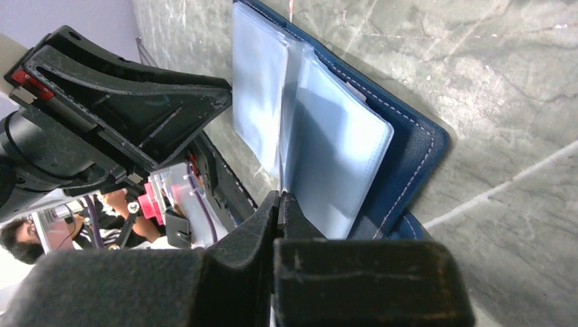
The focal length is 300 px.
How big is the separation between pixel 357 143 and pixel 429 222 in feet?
0.142

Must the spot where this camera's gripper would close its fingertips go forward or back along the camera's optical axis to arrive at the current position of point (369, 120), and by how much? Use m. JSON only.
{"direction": "back", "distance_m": 0.037}

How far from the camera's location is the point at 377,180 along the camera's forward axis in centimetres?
12.8

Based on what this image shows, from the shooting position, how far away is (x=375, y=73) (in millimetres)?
119

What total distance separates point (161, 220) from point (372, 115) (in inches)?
58.58

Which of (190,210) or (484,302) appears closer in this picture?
(484,302)

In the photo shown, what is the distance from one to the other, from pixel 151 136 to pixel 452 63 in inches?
8.00

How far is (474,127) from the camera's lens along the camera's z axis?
93 mm

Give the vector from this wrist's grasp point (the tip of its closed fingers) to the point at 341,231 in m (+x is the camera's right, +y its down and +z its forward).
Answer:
(0.030, 0.017, 0.002)

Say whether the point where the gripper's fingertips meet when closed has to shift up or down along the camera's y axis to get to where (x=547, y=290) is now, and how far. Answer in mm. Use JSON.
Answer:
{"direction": "down", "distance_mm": 21}

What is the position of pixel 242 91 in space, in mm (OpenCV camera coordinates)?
(-35, -48, 201)

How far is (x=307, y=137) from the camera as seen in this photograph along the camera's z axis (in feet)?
0.505

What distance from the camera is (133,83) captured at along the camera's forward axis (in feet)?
0.660

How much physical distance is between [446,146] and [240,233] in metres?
0.075

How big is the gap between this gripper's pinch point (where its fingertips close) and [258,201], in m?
0.137

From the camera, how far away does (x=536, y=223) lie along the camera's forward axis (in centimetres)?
8.6

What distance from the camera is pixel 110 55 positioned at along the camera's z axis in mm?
214

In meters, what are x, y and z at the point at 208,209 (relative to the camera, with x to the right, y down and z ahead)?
(-0.138, 0.076, 0.477)

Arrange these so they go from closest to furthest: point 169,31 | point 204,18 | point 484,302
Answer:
point 484,302 < point 204,18 < point 169,31

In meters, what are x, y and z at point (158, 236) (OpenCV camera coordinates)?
(-0.701, 0.382, 1.519)

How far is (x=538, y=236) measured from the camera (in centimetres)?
8.7

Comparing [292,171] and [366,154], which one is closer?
[366,154]

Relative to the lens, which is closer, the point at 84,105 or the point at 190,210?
the point at 84,105

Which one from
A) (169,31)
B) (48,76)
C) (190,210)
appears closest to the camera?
(48,76)

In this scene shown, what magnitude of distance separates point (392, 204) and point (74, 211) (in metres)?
1.042

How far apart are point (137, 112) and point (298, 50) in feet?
0.446

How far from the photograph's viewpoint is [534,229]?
0.286 ft
